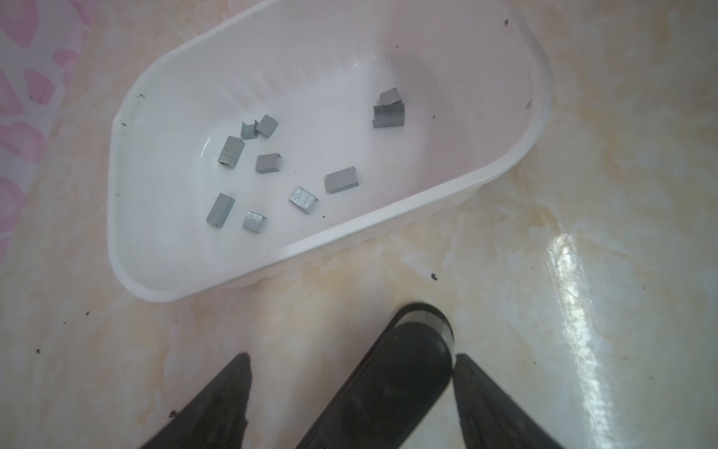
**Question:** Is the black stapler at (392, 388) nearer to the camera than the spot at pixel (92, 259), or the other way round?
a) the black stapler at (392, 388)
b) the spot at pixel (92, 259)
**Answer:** a

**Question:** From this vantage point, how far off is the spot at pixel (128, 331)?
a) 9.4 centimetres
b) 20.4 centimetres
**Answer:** b

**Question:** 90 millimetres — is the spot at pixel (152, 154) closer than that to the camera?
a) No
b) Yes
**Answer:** a

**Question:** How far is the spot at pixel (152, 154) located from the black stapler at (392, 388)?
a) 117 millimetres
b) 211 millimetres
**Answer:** b

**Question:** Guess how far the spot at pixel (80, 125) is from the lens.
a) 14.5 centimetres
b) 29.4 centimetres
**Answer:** b

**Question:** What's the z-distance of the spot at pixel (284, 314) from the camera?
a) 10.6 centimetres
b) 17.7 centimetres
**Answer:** b

